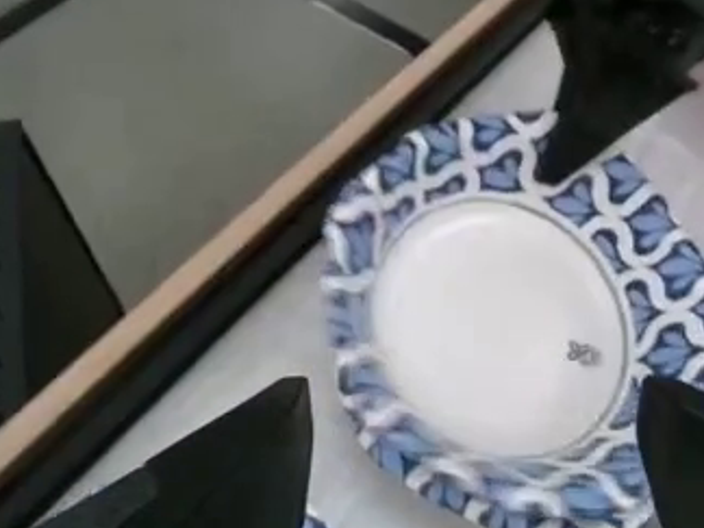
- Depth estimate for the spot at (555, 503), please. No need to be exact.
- approx. 28 centimeters
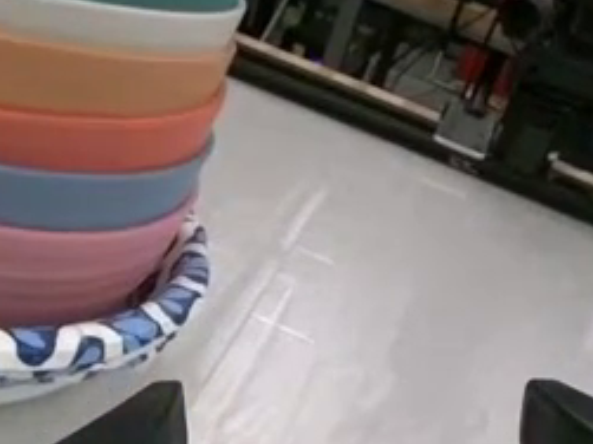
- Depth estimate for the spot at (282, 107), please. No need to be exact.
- approx. 71 centimeters
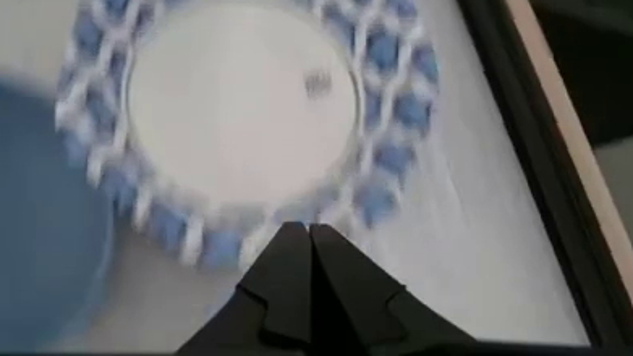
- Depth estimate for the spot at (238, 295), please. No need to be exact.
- approx. 7 centimeters
